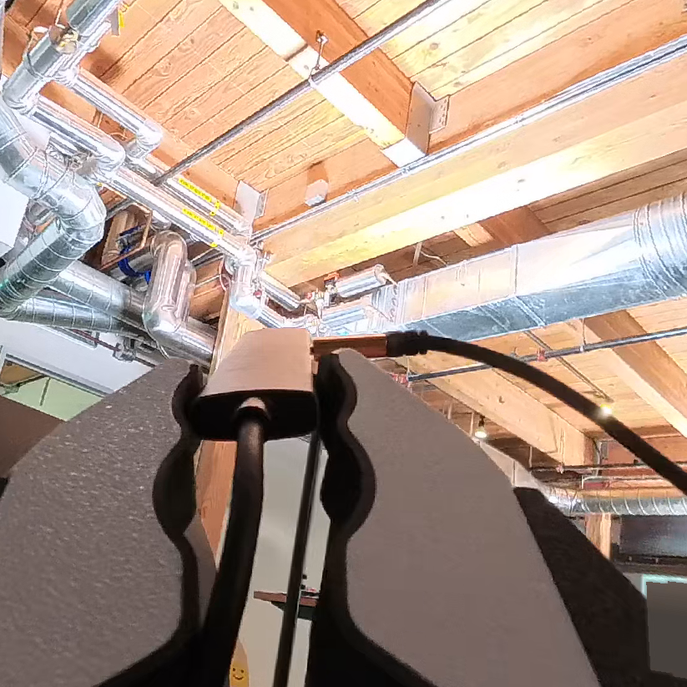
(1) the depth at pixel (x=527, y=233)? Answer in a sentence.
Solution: I'd estimate 386 centimetres.
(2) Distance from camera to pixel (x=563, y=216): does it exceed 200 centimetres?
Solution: yep
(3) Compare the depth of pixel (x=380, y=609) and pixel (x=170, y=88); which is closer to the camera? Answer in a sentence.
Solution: Pixel (x=380, y=609) is closer.
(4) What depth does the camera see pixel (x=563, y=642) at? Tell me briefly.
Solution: Estimated at 7 centimetres.
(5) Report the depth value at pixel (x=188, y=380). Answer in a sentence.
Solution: That's 11 centimetres.
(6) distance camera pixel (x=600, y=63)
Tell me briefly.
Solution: About 279 centimetres from the camera.
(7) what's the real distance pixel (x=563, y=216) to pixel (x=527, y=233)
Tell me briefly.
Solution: Approximately 28 centimetres.
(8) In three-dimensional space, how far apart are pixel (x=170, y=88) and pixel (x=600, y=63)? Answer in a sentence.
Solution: It comes to 194 centimetres.
